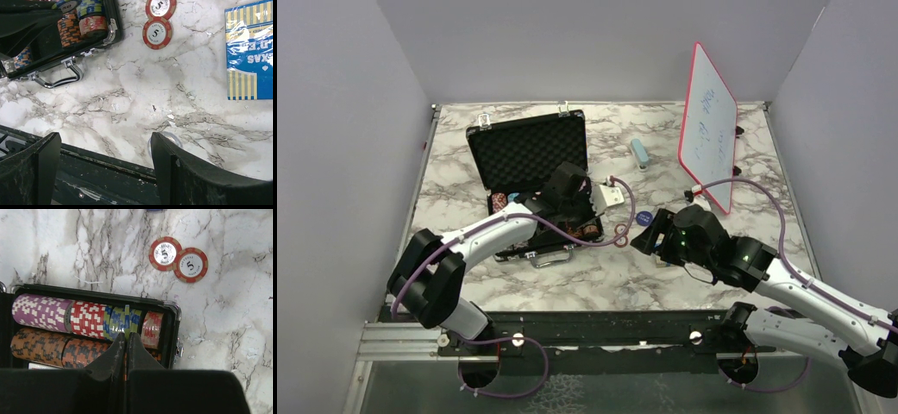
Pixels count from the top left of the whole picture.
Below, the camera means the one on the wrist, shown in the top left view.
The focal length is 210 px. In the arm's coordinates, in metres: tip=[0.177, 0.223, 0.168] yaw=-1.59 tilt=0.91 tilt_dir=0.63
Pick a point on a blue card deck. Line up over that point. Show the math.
Blue card deck: at (269, 47)
Spot straight below the gripper: (186, 105)
Error right in the image ≈ 0.081 m
Error up in the image ≈ 0.065 m
Image right, in the arm's axes = (cos(yaw), sin(yaw)) = (cos(-1.59), sin(-1.59)) = (-0.019, -1.000)
Image up, in the arm's axes = (-sin(yaw), cos(yaw)) = (1.000, -0.019)
Move = error right * image right + error up * image up = 0.081 * (-0.019, -1.000) + 0.065 * (1.000, -0.019) = (0.063, -0.082) m
New position = tip + move = (0.177, 0.223) + (0.063, -0.082) = (0.240, 0.141) m
Distance to move = sqrt(0.063^2 + (-0.082)^2) = 0.103 m
Already lined up (within 0.02 m)? 0.103 >= 0.02, so no
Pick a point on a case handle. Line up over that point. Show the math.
Case handle: at (64, 82)
Spot straight below the gripper: (186, 105)
Error right in the image ≈ -0.218 m
Error up in the image ≈ 0.025 m
Image right, in the arm's axes = (cos(yaw), sin(yaw)) = (cos(-1.59), sin(-1.59)) = (-0.019, -1.000)
Image up, in the arm's axes = (-sin(yaw), cos(yaw)) = (1.000, -0.019)
Move = error right * image right + error up * image up = -0.218 * (-0.019, -1.000) + 0.025 * (1.000, -0.019) = (0.029, 0.218) m
New position = tip + move = (0.177, 0.223) + (0.029, 0.218) = (0.206, 0.441) m
Distance to move = sqrt(0.029^2 + 0.218^2) = 0.220 m
Already lined up (within 0.02 m)? 0.220 >= 0.02, so no
